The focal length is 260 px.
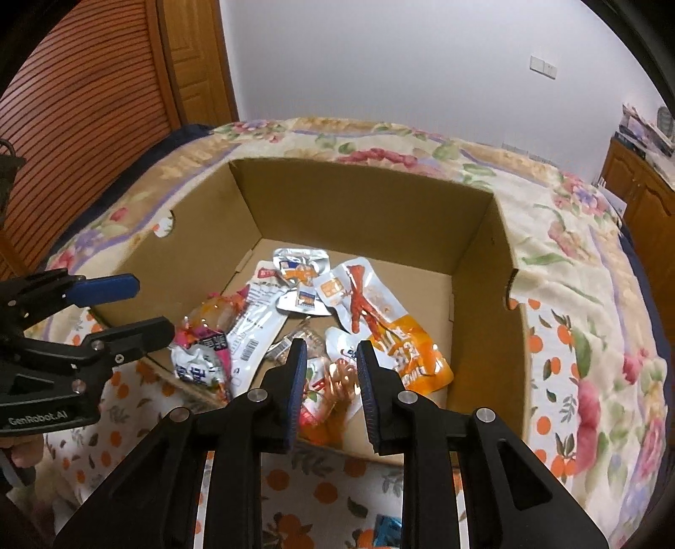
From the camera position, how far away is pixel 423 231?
270 mm

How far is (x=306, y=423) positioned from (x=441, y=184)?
0.242 metres

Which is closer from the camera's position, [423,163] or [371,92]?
[423,163]

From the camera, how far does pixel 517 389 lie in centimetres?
10.2

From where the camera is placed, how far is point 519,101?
88.8 centimetres

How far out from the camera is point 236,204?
0.303 m

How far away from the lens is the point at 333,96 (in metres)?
1.312

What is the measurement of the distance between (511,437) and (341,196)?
264 mm

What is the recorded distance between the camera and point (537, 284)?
0.303 meters

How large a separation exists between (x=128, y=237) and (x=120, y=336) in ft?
1.459

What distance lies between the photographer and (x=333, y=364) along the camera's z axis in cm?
19.8

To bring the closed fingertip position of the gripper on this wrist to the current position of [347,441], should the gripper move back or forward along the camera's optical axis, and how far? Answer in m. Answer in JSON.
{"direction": "forward", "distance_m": 0.061}

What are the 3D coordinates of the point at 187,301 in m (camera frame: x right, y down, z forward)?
(-0.155, 0.024, 0.251)

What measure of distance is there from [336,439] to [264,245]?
0.265 meters

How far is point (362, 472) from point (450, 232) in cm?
25.1

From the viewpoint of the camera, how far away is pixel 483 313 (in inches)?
7.22

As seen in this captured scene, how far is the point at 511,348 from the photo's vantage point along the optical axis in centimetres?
12.4

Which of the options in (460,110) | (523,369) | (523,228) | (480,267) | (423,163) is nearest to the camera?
(523,369)

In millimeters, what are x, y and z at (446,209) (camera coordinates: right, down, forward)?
(119, -72, 241)

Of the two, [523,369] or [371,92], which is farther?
[371,92]

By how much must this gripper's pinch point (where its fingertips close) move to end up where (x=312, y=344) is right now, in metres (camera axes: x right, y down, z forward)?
(-0.018, 0.022, 0.104)

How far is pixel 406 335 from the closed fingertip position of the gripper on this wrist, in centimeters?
12.6

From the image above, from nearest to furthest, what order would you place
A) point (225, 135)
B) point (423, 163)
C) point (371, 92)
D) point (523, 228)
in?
point (523, 228) → point (423, 163) → point (225, 135) → point (371, 92)

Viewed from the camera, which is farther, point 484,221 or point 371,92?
point 371,92

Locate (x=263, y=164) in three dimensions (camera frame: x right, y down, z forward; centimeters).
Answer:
(-7.8, -13.4, 27.2)

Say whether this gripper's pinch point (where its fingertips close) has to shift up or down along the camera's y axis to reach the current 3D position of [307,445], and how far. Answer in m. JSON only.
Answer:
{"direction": "down", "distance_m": 0.103}

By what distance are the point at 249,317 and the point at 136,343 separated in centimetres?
15.8
